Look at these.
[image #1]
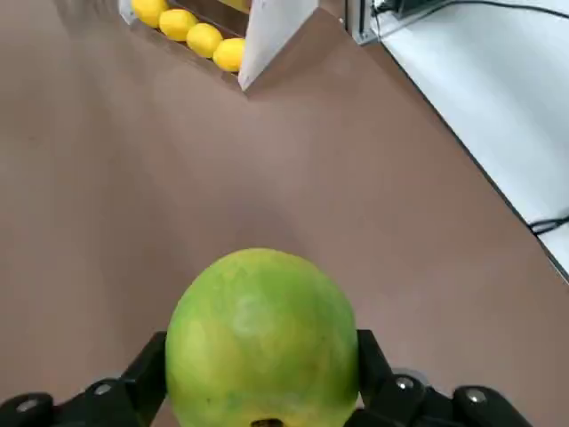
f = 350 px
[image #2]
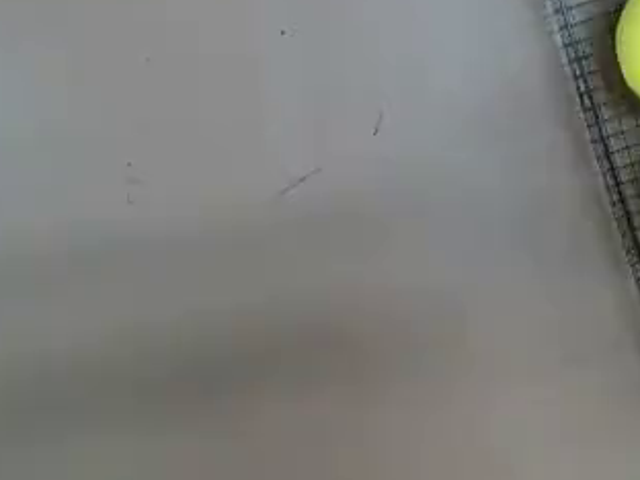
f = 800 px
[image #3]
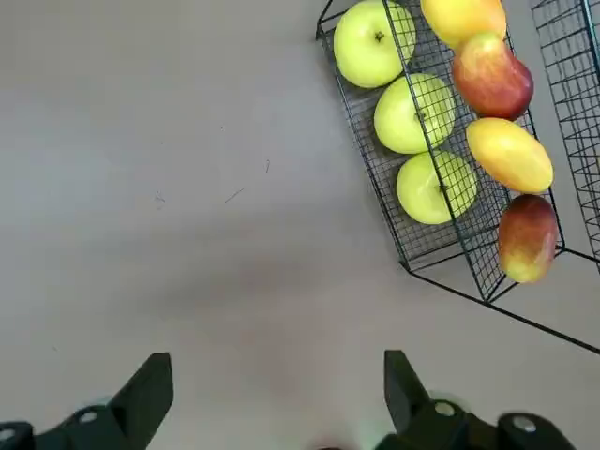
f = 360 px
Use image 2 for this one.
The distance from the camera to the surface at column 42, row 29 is 0.617 m.
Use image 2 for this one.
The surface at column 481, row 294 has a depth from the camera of 0.610 m.
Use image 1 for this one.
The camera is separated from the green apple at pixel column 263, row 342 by 0.108 m.
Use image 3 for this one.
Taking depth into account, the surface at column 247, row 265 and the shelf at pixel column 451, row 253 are 0.346 m apart.
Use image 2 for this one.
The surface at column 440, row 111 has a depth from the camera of 0.593 m.
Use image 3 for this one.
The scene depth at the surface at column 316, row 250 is 0.618 m.
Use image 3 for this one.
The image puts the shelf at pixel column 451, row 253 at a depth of 0.606 m.
